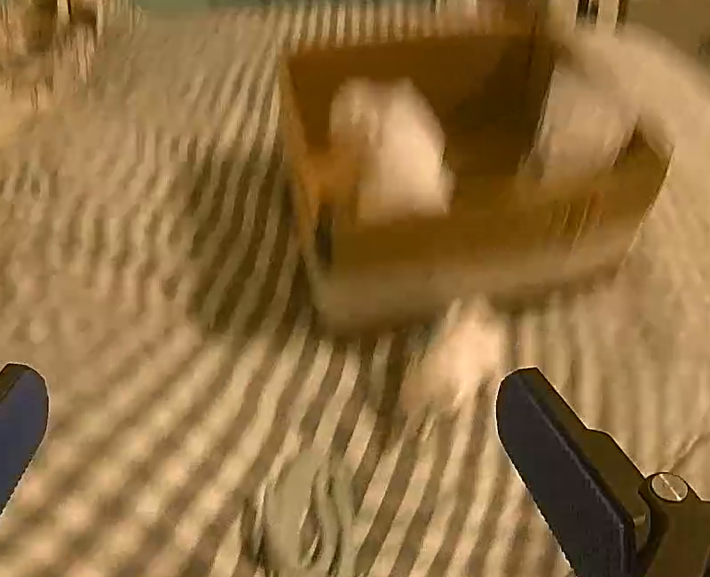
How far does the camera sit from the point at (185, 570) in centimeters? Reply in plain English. I'd say 17.5 cm.
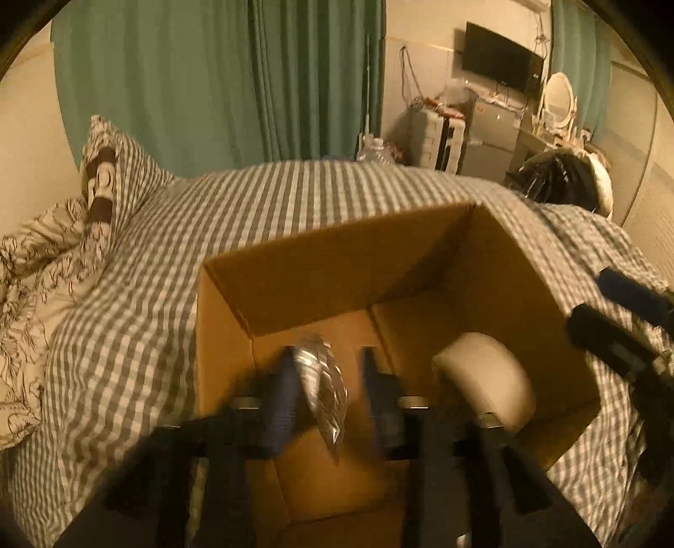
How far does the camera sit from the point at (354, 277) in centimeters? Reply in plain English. I'd say 20.4 cm.
